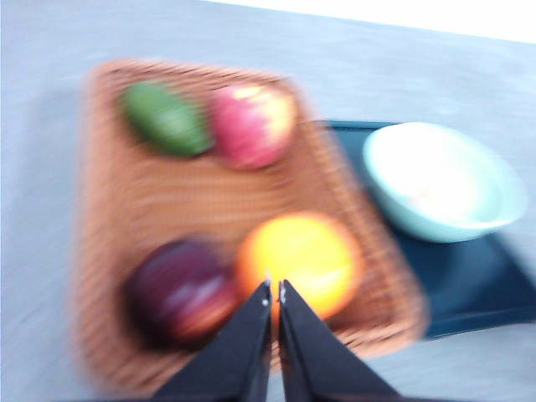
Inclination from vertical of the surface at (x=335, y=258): 75 deg
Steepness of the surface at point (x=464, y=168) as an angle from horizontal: 70 deg
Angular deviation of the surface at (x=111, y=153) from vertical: 25 deg
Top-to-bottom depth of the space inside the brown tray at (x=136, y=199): 5.6 cm
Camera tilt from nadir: 44 deg
